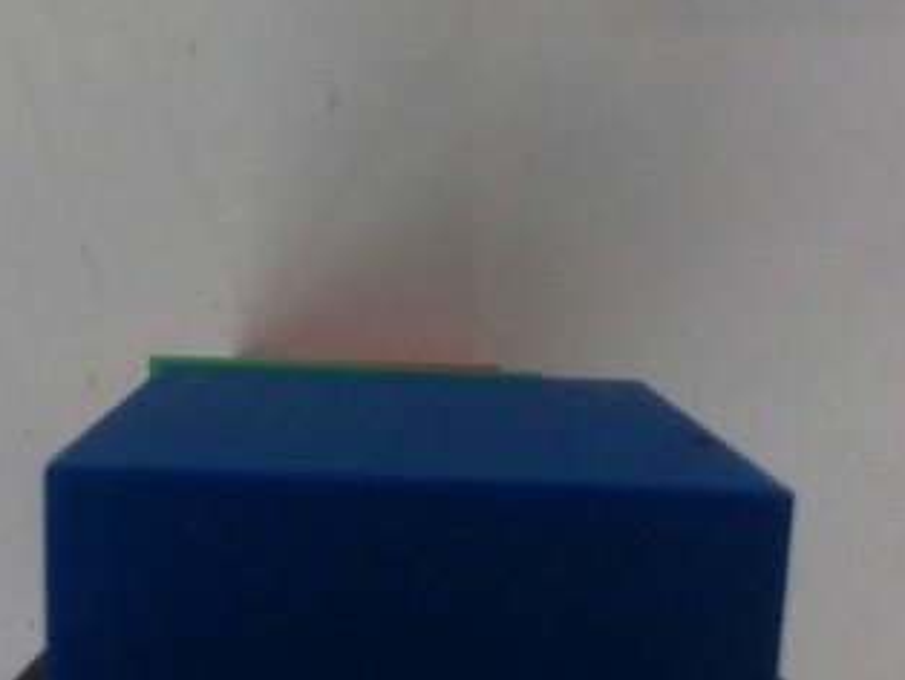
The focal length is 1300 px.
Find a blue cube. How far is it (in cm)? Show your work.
Position in the image: (416, 580)
Edge pixels: (47, 651), (776, 651)
Span in the image = 776 − 47 = 729 px
Physical span ≈ 6.3 cm
Distance from the camera = focal length × physical span ÷ span in the image = 1300 × 6.3 ÷ 729 = 11.2 cm
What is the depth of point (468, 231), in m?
0.266
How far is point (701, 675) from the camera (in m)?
0.114
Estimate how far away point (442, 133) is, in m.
0.266
